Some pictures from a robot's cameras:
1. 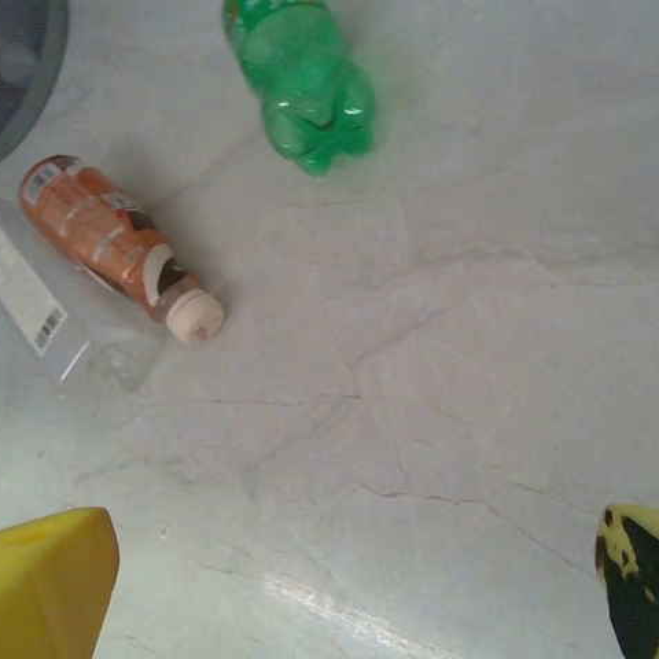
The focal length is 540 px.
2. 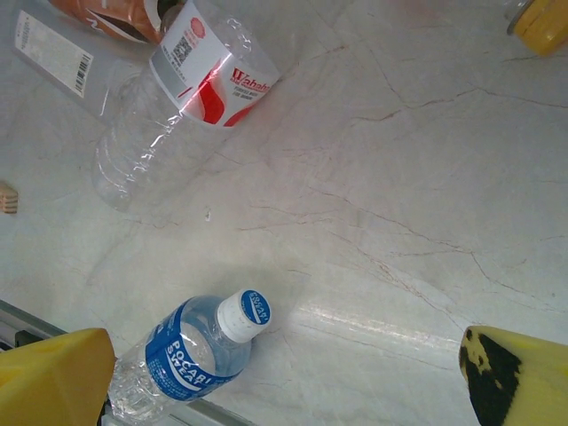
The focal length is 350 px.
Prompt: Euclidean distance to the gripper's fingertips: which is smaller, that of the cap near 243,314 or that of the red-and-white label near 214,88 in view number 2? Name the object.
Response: the cap

